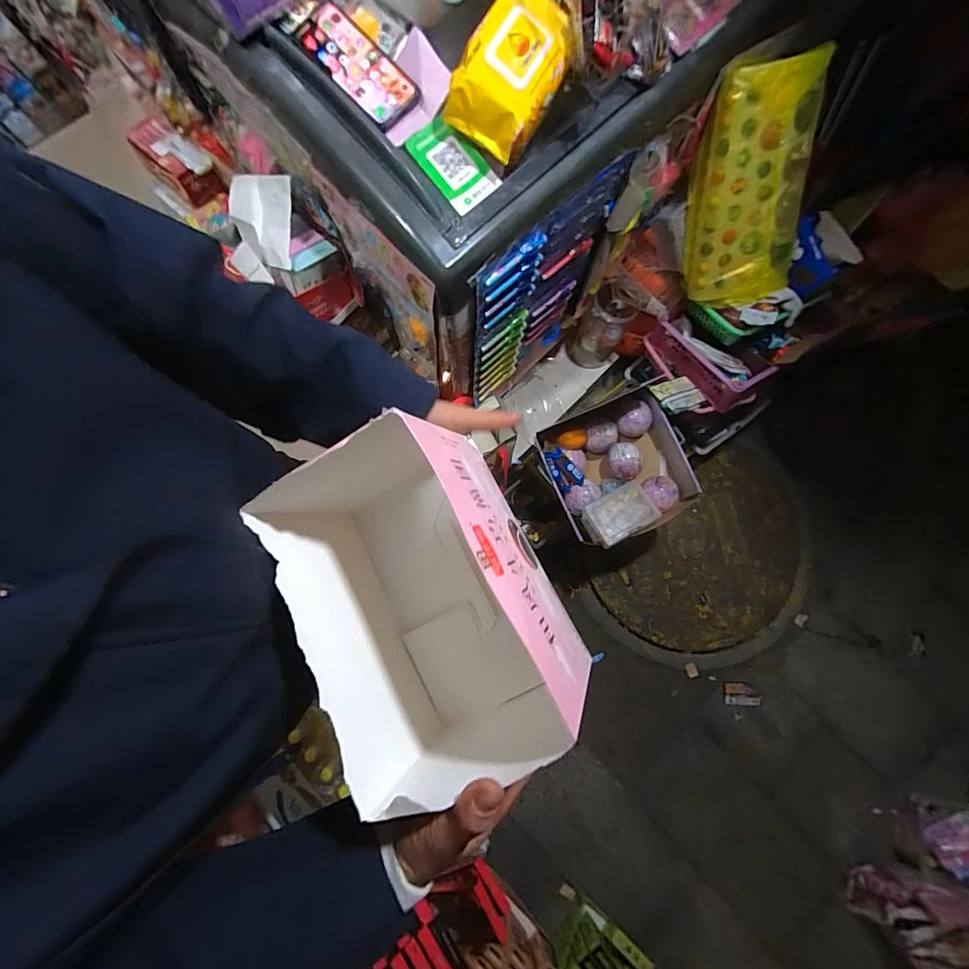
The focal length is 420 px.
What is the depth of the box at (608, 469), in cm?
112.6
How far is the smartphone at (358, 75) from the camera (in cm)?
54.9
